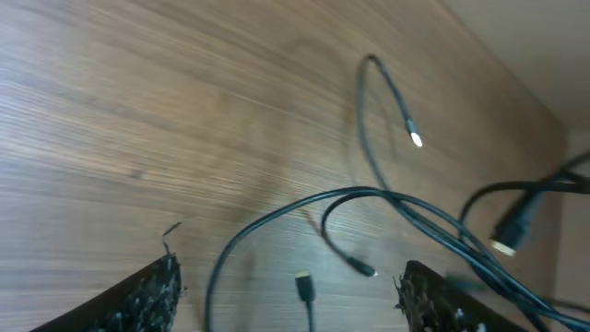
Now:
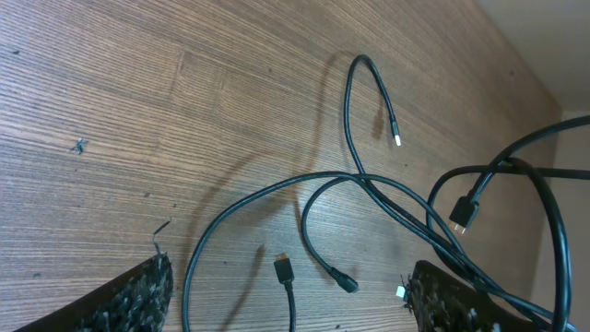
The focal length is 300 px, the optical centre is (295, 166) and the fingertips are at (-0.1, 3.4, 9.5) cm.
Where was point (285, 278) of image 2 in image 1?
[307, 295]
